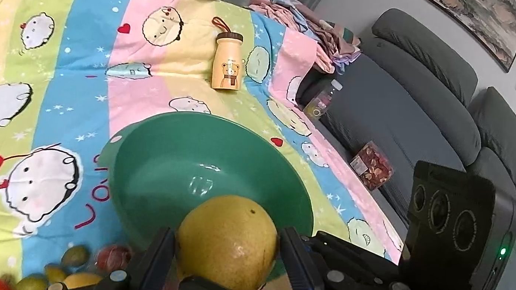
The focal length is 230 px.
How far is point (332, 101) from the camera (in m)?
0.705
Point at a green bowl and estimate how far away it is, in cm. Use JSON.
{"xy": [167, 163], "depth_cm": 28.0}
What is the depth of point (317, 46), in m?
0.616
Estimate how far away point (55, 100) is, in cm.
28.0
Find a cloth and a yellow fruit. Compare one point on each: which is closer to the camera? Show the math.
Cloth: pixel (70, 59), depth ≈ 33.6 cm
Yellow fruit: pixel (227, 238), depth ≈ 9.9 cm
Comparison: 9.9 < 33.6
Answer: yellow fruit
